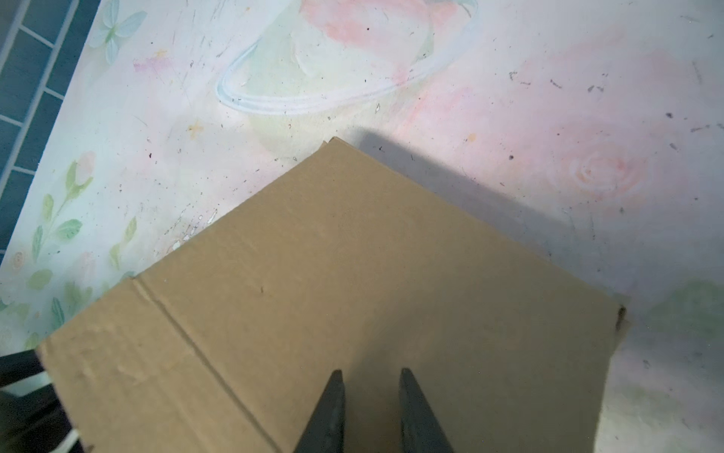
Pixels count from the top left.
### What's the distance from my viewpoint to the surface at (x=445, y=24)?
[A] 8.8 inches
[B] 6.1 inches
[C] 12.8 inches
[A]

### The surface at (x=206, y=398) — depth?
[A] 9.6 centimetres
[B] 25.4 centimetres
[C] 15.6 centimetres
[A]

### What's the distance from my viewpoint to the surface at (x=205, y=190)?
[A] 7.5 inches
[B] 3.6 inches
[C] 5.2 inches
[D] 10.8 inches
[D]

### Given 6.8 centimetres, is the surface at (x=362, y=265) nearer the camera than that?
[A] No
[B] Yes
[A]

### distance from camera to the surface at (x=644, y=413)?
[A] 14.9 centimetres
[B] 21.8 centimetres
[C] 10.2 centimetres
[A]

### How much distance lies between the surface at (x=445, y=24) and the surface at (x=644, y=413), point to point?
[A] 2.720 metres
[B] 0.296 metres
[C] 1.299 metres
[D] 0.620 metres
[B]

